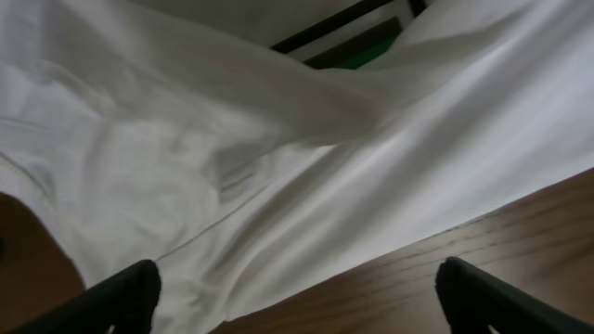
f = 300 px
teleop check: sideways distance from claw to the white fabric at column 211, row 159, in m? Left 0.046 m.
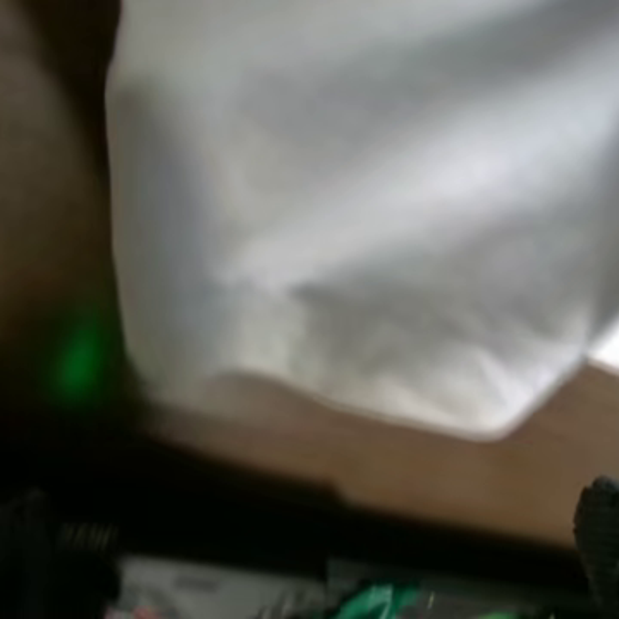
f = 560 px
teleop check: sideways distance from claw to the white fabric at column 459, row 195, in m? Right 0.028 m.
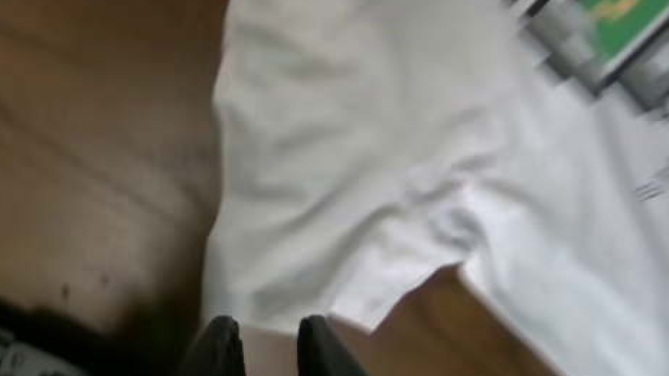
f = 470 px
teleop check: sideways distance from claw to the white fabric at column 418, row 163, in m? Right 0.105 m.
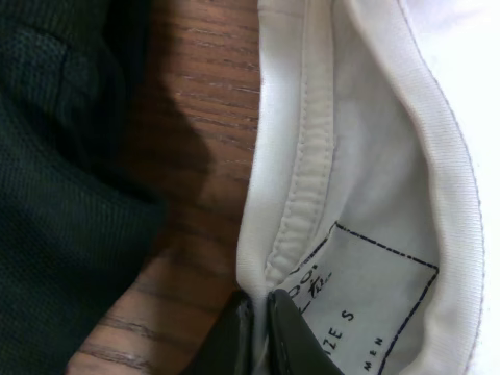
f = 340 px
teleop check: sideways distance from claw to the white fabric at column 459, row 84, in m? Right 0.061 m.
